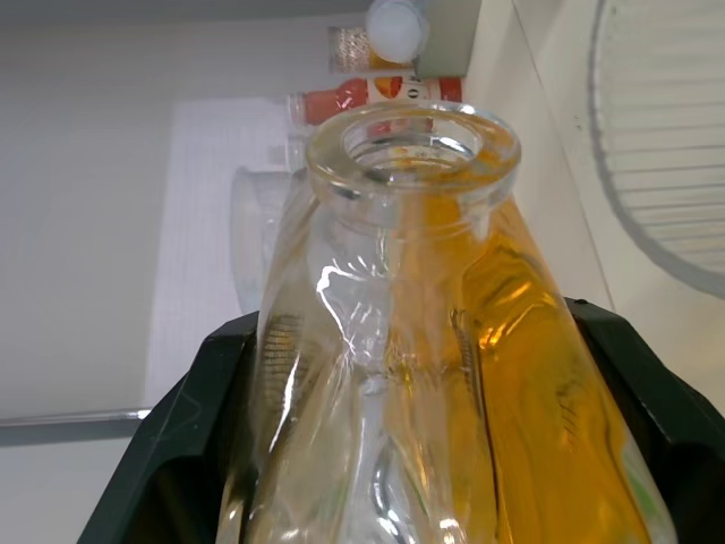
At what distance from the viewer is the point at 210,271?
563 millimetres

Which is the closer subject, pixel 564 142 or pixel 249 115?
pixel 564 142

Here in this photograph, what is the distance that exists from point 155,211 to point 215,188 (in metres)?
0.083

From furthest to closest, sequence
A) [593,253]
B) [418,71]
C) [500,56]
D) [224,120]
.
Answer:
[224,120] > [418,71] > [500,56] > [593,253]

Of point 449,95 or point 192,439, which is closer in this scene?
point 192,439

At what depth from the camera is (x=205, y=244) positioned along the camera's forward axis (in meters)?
0.572

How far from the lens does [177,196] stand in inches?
23.35

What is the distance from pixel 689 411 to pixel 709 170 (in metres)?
0.146

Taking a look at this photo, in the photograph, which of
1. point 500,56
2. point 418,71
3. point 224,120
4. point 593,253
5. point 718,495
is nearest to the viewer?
point 718,495

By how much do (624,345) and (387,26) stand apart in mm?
429

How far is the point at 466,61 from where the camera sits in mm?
458

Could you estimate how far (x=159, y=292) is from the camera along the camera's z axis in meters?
0.549

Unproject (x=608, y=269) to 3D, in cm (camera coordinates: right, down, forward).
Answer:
(13.4, -0.1, 23.9)

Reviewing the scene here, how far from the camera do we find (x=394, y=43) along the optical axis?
0.427m

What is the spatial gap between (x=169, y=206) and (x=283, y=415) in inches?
22.89

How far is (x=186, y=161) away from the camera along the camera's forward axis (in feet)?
2.026

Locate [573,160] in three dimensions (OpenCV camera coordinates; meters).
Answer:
(0.128, -0.067, 0.267)

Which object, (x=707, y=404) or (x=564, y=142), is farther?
(x=564, y=142)

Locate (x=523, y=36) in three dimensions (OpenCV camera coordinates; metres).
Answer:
(0.121, -0.174, 0.328)

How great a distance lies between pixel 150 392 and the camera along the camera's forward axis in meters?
0.507

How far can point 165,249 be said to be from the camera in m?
0.562

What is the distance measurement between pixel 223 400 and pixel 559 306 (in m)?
0.057

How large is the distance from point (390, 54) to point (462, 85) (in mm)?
96
